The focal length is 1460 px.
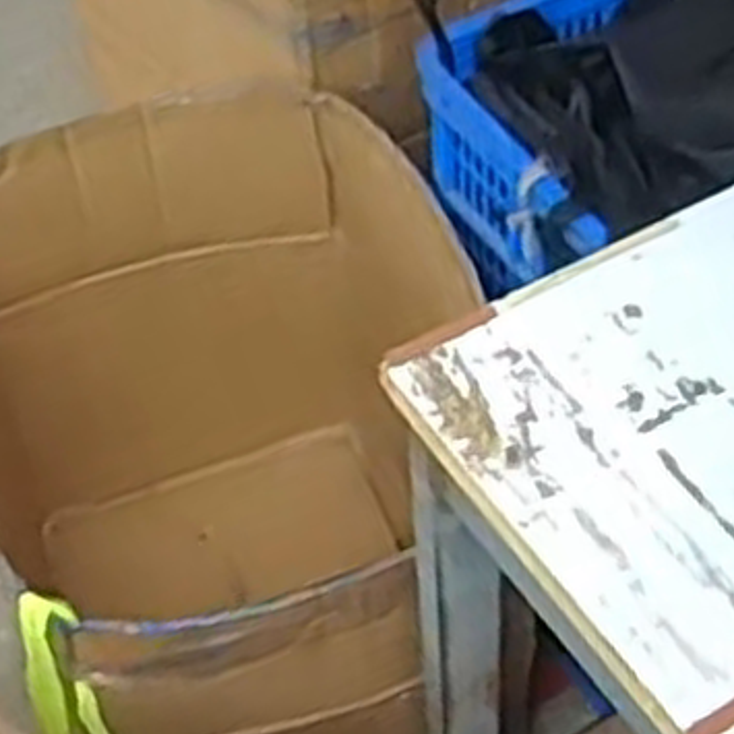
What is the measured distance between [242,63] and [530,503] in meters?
0.728

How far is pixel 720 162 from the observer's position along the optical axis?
1.053 m

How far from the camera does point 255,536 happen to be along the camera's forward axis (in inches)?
61.69

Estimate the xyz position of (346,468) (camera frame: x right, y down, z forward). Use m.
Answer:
(-0.021, 0.106, 1.534)

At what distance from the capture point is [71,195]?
1304 mm

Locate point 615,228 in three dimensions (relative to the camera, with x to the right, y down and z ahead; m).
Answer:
(0.176, -0.098, 1.032)

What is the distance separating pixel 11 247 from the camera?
1305 mm

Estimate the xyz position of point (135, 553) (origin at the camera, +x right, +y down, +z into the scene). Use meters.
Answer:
(-0.243, 0.197, 1.572)

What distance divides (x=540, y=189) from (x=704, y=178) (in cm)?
12.0

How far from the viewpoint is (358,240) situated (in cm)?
141.1

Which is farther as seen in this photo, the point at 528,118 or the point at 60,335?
the point at 60,335

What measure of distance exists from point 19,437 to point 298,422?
0.274 m

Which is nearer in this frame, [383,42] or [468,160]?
[468,160]

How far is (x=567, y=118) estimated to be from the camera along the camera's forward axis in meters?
1.101

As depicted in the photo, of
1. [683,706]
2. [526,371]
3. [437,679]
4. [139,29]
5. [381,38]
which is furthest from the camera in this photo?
[139,29]

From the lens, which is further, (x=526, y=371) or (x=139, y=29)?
(x=139, y=29)

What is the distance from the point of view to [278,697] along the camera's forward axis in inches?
41.69

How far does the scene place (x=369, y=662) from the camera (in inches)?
41.70

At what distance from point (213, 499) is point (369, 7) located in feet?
1.813

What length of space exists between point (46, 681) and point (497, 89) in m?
0.540

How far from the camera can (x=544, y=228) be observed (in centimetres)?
107.1

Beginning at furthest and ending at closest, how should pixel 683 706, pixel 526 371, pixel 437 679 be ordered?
pixel 437 679 → pixel 526 371 → pixel 683 706

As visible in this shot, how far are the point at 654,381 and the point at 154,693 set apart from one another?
1.471 feet
